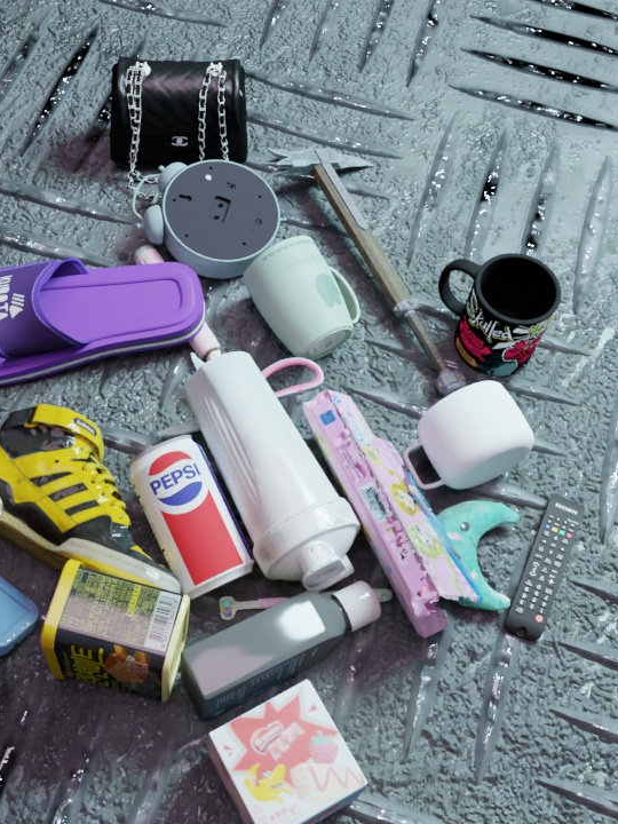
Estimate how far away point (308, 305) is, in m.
1.014
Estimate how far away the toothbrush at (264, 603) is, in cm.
93.7
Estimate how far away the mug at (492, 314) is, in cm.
104.1
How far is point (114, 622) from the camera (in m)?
0.824
